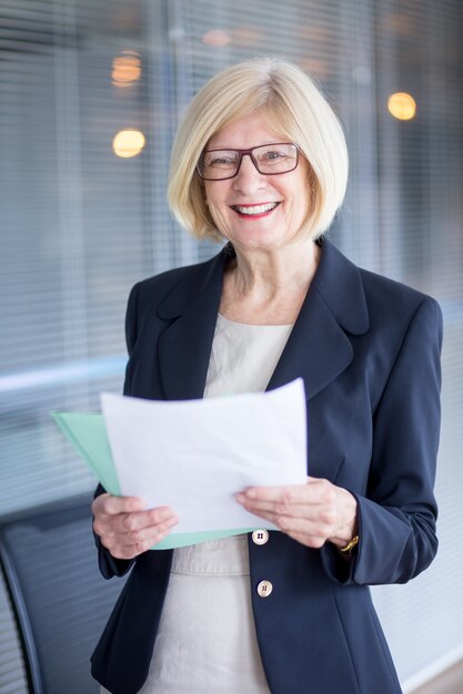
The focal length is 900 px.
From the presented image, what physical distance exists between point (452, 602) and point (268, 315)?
2.71 m

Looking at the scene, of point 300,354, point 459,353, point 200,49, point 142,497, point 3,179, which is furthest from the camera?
point 459,353

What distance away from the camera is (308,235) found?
1.54m

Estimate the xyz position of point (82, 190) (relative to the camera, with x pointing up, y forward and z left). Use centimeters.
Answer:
(43, 244, 40)

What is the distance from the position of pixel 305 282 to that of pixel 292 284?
2cm

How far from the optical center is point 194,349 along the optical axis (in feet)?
5.09

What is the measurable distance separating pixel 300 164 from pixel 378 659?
2.67 feet

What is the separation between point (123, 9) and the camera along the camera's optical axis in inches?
98.5

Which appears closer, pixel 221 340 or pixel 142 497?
pixel 142 497

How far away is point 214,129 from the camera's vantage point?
152 centimetres

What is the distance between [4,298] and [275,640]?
4.04ft

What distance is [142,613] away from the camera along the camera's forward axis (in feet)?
4.84

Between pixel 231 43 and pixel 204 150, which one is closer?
pixel 204 150

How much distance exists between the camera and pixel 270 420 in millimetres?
1092

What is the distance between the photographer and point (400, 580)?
142 centimetres

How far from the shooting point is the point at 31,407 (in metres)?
2.31

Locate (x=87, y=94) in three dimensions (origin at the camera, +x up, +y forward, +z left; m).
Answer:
(0.68, 2.43, 0.39)

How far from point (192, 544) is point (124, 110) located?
1.49m

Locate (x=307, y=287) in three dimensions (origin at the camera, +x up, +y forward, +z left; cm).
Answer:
(10, 158, -13)

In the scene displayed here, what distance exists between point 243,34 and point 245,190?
1.59m

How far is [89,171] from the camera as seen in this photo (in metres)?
2.46

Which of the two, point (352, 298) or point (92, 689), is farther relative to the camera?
point (92, 689)

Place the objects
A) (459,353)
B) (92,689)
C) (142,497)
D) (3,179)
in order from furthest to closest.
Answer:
(459,353) → (3,179) → (92,689) → (142,497)
